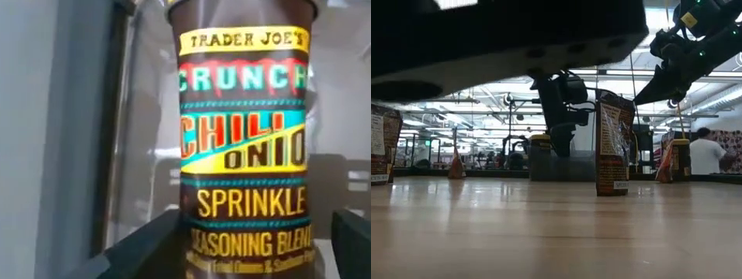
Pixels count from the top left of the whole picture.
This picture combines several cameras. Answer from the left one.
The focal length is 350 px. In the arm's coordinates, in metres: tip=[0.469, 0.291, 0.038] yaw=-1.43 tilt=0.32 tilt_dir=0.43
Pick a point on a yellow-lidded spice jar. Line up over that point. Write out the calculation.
Yellow-lidded spice jar: pixel (246, 156)
Spot straight below the gripper: (258, 229)
Gap right in the picture ≈ -0.003 m
Gap up in the picture ≈ 0.023 m
Picture right, in the arm's axes = (cos(yaw), sin(yaw)) = (cos(-1.43), sin(-1.43)) = (0.140, -0.990)
Picture up, in the arm's axes = (-sin(yaw), cos(yaw)) = (0.990, 0.140)
Move = gap right · picture right + gap up · picture up = -0.003 · (0.140, -0.990) + 0.023 · (0.990, 0.140) = (0.022, 0.006) m
Goal = tip + move = (0.469, 0.291) + (0.022, 0.006) = (0.491, 0.297) m
Distance to move = √(0.022² + 0.006²) = 0.023 m
Lined up before the move (within 0.02 m)? 0.023 ≥ 0.02, so no
